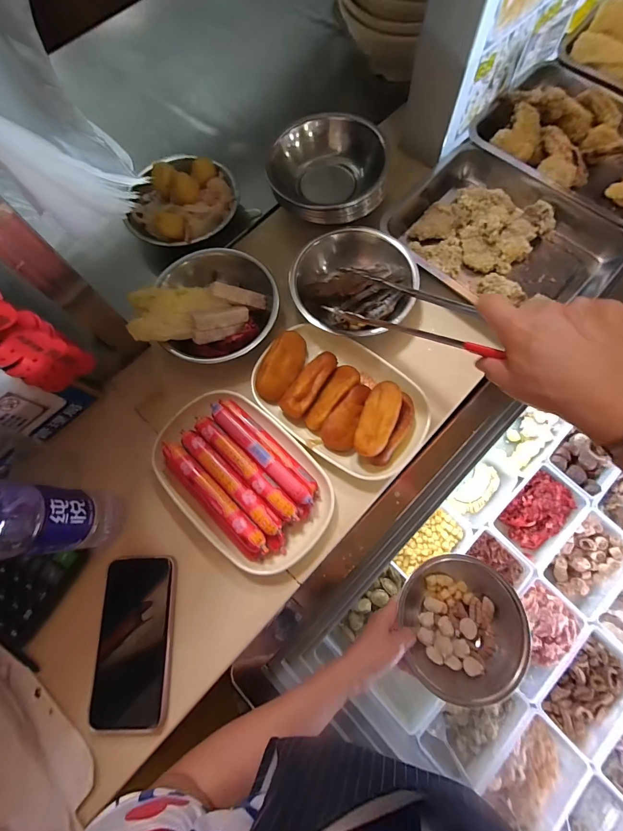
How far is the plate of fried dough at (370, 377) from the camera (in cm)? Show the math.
Edges: (266, 348), (415, 455)
Actual span: about 21.7 cm
Span in pixels = sqrt((415 - 266)^2 + (455 - 348)^2) = 183 px
Focal length: about 340 px
Distance = focal length * actual span / span in pixels = 340 * 21.7 / 183 = 40.3 cm
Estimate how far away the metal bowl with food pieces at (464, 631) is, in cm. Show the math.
Edges: (461, 554), (461, 707)
Actual span: about 19.4 cm
Span in pixels = 707 - 554 = 153 px
Distance = focal length * actual span / span in pixels = 340 * 19.4 / 153 = 43.1 cm
